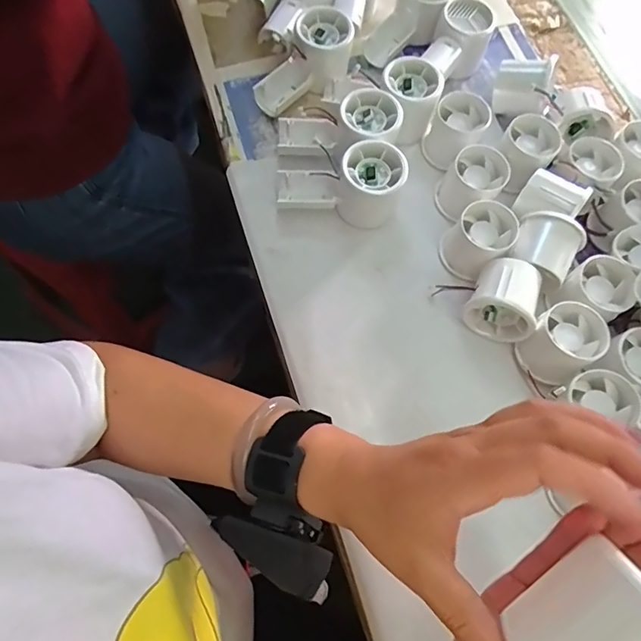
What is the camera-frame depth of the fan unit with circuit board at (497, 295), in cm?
40.2
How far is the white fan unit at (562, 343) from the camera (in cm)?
39.5
